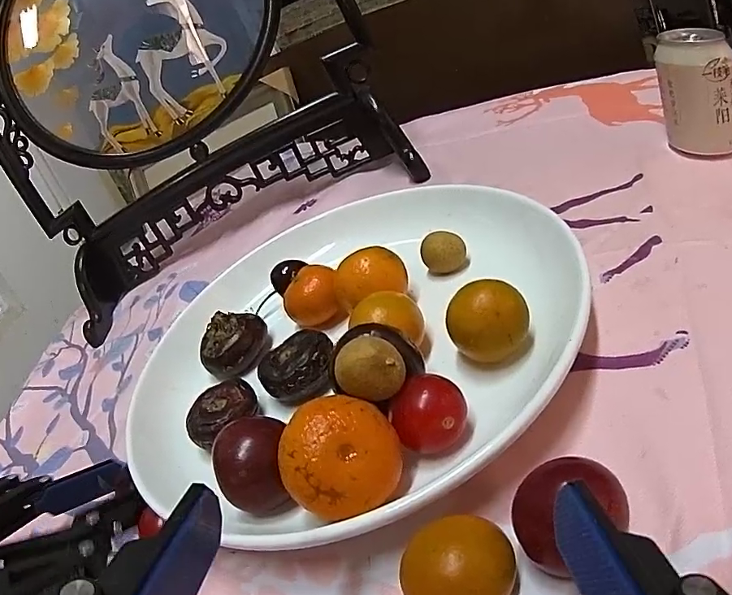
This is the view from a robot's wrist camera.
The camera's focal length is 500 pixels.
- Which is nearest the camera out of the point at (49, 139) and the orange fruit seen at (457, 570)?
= orange fruit seen at (457, 570)
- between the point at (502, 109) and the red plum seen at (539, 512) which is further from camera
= point at (502, 109)
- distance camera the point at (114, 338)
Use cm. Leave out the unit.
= 46.3
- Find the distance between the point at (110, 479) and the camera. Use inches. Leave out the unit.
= 9.5
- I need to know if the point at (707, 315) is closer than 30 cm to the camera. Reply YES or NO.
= YES.
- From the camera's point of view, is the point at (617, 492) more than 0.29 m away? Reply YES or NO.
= NO.
